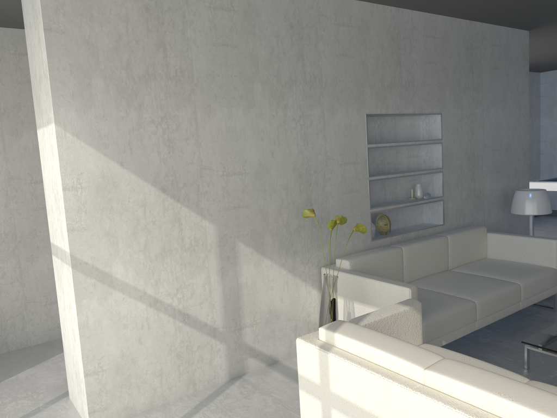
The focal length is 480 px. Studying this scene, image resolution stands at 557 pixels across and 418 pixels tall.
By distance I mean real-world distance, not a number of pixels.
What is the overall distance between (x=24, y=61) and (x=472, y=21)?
3841mm

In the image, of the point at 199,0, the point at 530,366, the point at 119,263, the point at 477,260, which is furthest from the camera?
the point at 477,260

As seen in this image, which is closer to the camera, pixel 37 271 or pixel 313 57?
pixel 313 57

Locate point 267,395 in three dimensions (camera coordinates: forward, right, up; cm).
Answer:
(286, -7, -111)

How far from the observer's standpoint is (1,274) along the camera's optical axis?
12.3ft

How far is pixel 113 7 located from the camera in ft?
8.36

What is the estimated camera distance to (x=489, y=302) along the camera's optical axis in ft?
10.8

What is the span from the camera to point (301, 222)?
3370mm

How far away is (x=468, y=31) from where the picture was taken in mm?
4366

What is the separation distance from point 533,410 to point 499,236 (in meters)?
3.12

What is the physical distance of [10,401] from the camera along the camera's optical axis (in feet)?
9.82

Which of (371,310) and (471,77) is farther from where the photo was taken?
(471,77)

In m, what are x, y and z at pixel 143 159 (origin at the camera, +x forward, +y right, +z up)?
(2.69, -0.75, 0.27)

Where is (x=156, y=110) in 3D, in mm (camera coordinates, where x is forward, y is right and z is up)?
(2717, -688, 553)

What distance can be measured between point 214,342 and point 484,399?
1.86 m

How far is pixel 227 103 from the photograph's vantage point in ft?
9.77

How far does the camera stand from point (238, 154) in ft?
9.99

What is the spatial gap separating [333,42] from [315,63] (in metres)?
0.23

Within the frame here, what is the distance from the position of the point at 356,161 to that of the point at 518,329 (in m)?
1.75

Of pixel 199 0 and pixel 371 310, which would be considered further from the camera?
pixel 371 310

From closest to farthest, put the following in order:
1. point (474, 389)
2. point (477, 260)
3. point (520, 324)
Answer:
point (474, 389)
point (520, 324)
point (477, 260)

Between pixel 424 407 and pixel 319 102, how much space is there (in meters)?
2.29

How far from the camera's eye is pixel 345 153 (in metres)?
3.58
